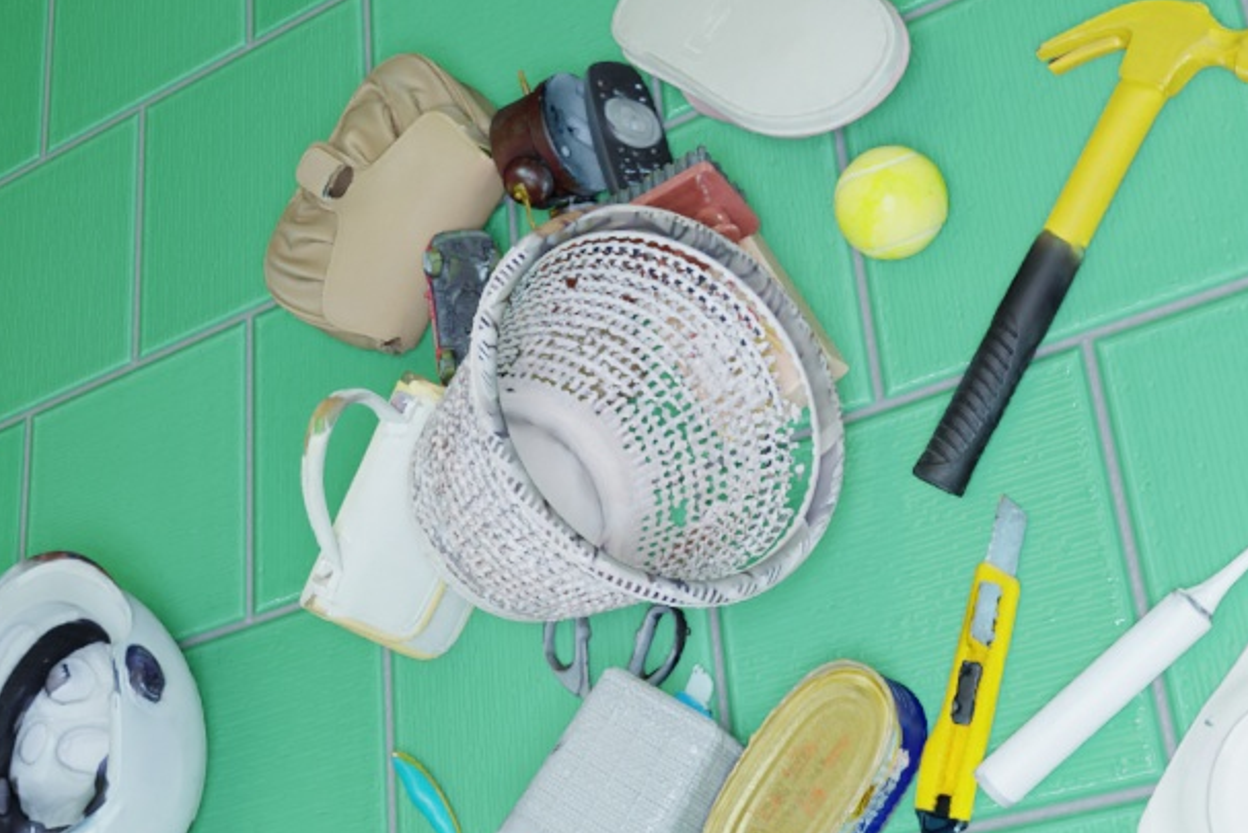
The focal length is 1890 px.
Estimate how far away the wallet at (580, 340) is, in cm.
122.4
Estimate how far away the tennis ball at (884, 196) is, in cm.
109.3
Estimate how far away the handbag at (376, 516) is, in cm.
116.8
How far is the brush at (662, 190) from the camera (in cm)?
115.7
